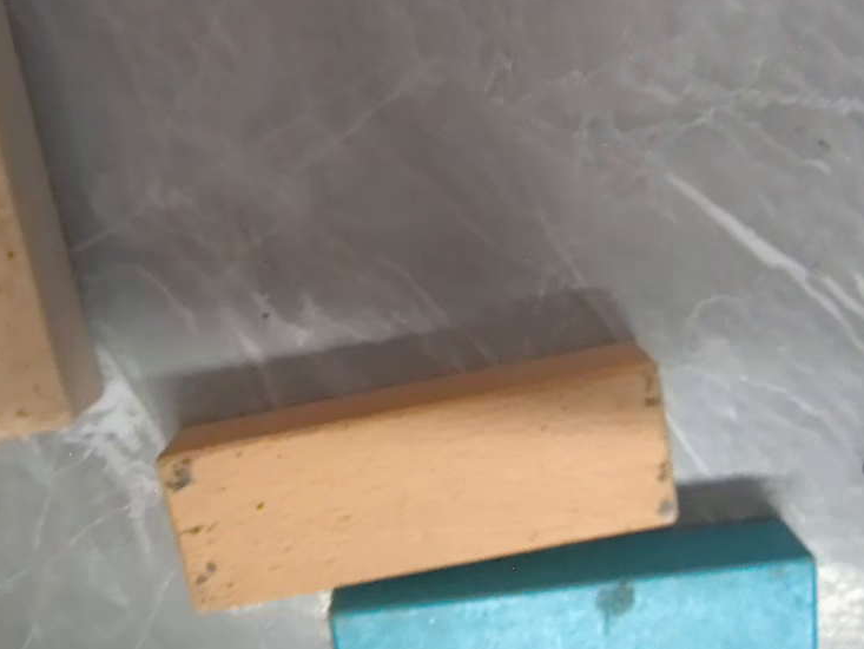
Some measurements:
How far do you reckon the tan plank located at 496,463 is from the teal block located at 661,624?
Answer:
4.3 cm
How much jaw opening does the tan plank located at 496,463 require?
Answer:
3.1 cm
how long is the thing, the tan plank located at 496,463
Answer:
8.8 cm
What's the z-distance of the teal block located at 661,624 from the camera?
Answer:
14.6 cm
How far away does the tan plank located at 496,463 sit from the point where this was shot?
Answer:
14.0 cm
